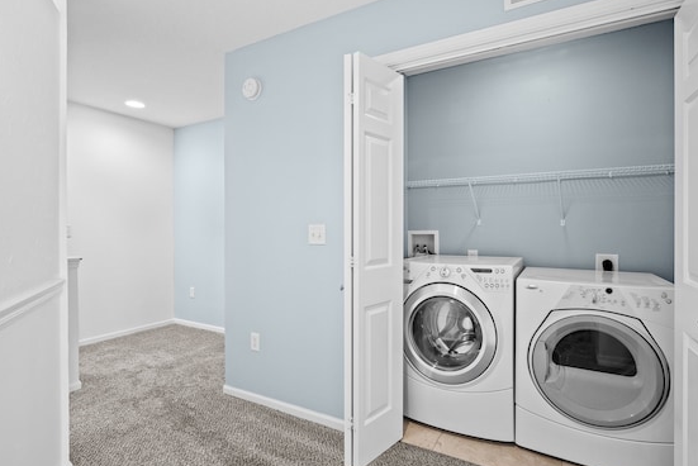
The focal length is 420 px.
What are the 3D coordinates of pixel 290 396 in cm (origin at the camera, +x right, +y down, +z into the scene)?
(-37, 105, 269)

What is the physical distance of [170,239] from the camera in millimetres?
5139

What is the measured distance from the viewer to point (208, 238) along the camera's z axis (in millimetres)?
4885

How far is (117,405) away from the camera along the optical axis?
9.11 ft

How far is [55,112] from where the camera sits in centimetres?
188

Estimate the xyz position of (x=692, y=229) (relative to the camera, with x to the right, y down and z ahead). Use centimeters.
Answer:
(125, -1, 148)

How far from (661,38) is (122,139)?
15.8ft

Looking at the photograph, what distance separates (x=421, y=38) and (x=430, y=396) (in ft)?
6.51

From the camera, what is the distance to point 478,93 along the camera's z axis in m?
2.97

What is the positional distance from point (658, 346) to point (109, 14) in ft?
11.0

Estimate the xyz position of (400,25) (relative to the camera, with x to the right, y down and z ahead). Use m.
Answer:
(0.28, -1.12, 2.20)

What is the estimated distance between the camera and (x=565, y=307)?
2.04 meters

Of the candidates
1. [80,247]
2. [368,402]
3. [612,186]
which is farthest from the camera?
[80,247]

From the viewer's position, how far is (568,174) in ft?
8.63

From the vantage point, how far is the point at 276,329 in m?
2.75

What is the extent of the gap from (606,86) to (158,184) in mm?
4572

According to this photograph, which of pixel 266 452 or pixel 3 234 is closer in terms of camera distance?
pixel 3 234

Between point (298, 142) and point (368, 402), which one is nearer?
point (368, 402)

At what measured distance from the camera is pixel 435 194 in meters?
3.15

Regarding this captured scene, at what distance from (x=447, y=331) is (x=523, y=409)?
55 centimetres

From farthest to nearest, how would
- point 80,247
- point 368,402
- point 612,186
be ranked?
1. point 80,247
2. point 612,186
3. point 368,402

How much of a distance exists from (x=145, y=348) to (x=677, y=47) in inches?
177

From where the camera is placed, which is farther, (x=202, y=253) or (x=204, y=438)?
(x=202, y=253)
